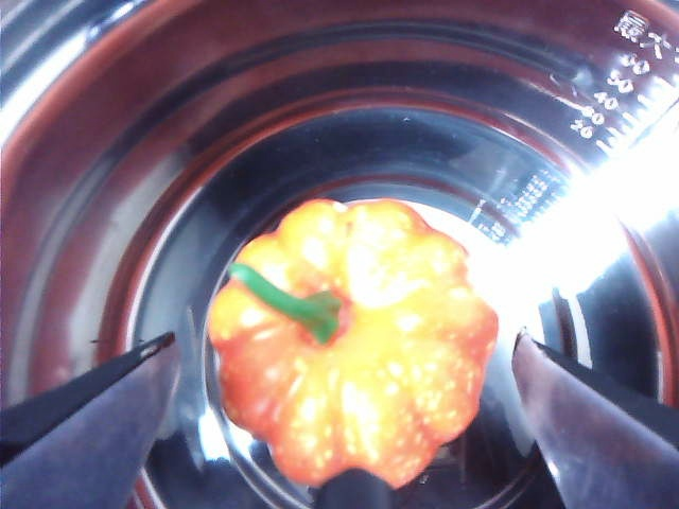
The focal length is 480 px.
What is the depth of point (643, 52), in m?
0.124
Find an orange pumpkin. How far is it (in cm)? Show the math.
Position in the image: (355, 339)
Edges: (254, 238), (450, 439)
Size in the image = √((450 − 254)² + (439 − 238)²) = 281 px
True size ≈ 6.9 cm
Distance from the camera = focal length × true size ÷ size in the image = 480 × 6.9 ÷ 281 = 11.8 cm
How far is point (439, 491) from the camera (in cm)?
17.1
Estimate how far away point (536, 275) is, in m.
0.186
